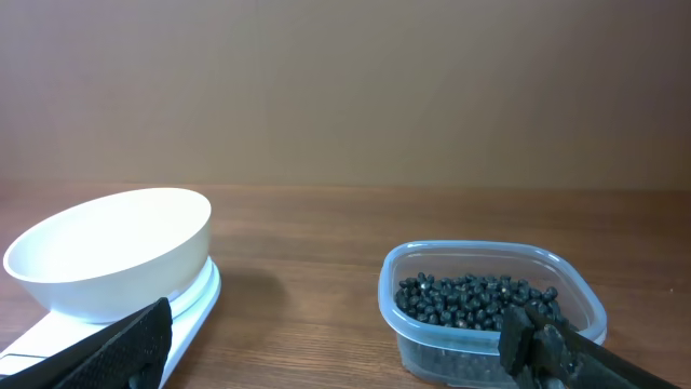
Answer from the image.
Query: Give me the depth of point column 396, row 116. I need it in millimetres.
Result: roughly 582 millimetres
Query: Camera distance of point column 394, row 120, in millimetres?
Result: roughly 586 millimetres
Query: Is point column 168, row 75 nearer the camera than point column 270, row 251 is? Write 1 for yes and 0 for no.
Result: 0
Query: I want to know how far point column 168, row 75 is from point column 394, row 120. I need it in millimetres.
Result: roughly 398 millimetres
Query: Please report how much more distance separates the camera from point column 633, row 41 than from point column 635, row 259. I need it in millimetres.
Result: roughly 82 millimetres
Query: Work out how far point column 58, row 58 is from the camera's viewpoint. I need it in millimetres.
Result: roughly 618 millimetres
